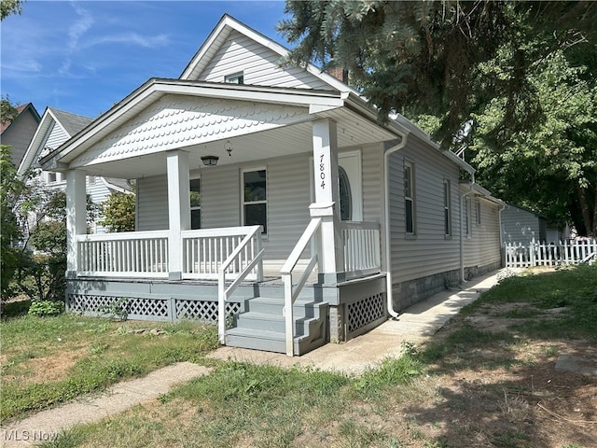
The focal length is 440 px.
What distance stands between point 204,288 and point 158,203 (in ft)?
15.5

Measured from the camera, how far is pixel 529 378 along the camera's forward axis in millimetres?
4324

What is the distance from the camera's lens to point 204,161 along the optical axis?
356 inches

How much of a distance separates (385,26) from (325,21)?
411mm

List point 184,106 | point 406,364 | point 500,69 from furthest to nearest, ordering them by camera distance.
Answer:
point 184,106, point 500,69, point 406,364

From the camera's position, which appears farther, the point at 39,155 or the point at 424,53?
the point at 39,155

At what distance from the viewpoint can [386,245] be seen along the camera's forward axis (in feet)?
26.2

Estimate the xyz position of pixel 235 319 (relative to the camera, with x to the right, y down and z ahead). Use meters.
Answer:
(-0.96, 1.45, 6.63)

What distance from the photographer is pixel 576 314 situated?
704cm

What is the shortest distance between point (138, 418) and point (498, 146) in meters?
5.58

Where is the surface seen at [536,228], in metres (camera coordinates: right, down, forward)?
(14.09, 0.25, 25.84)

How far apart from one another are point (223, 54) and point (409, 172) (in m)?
5.23

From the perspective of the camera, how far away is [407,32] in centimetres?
277

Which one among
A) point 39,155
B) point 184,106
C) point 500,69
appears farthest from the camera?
point 39,155

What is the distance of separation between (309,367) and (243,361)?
88 cm

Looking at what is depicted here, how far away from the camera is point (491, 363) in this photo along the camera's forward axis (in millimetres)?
4852

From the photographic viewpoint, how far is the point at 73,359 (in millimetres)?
5660

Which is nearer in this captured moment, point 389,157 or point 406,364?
point 406,364

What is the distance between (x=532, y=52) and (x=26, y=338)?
856 centimetres

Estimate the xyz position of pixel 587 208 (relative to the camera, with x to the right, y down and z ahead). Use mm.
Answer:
(14045, -749, 21266)

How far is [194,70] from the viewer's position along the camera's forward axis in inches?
424

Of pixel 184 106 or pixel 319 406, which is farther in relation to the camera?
pixel 184 106

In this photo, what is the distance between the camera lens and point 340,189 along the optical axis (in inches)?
339
